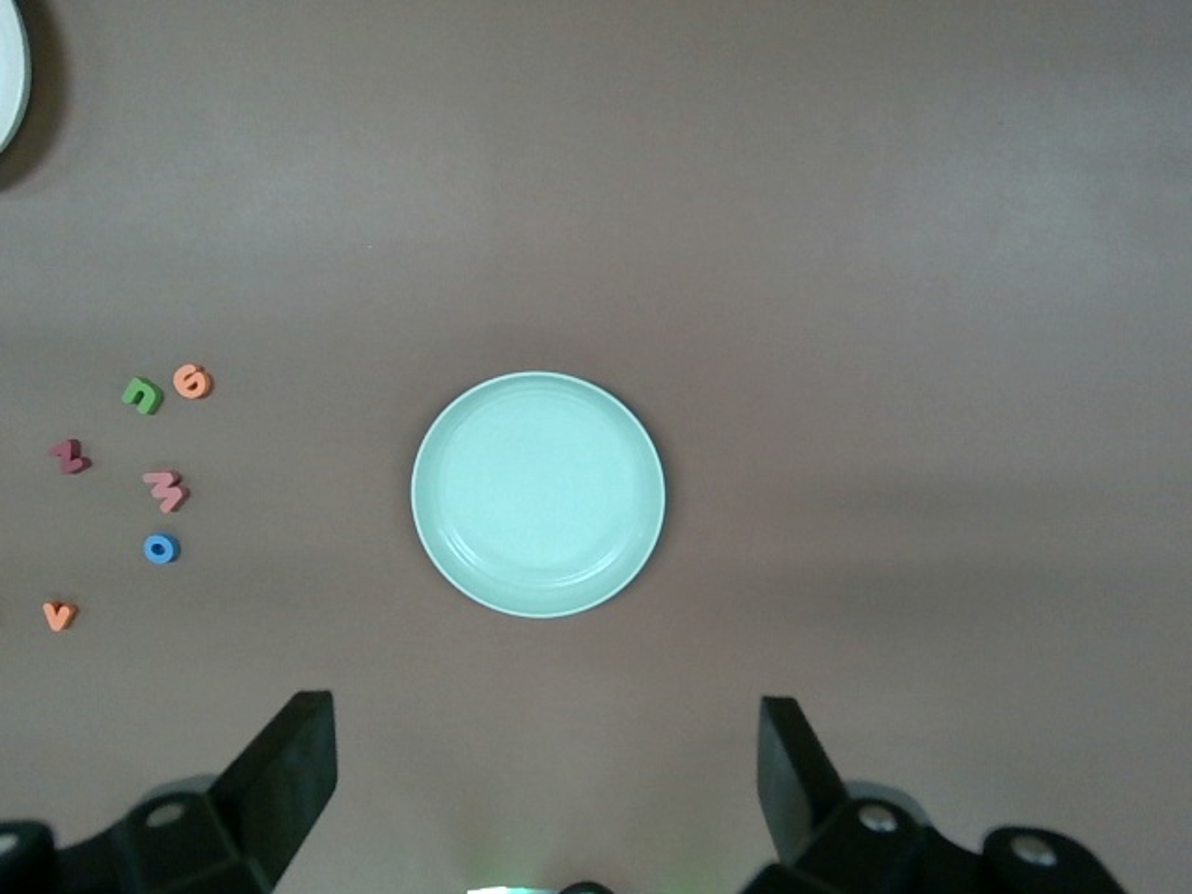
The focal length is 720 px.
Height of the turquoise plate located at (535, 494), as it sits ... 2.0 cm
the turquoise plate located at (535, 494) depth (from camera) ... 58.3 cm
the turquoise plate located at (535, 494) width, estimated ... 19.8 cm
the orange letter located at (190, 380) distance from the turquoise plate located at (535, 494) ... 29.2 cm
